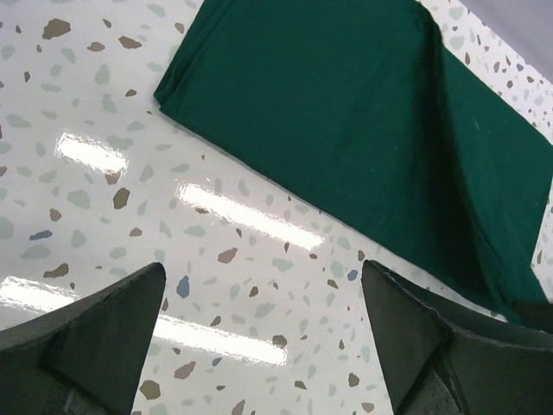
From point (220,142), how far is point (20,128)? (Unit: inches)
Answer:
6.7 inches.
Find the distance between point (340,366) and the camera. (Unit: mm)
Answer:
401 millimeters.
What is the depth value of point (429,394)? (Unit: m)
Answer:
0.085 meters.
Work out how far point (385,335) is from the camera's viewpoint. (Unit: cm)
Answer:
11.7 centimeters.
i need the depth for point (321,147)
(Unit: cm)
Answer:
39.2 centimeters.
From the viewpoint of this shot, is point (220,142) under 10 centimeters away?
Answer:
No.
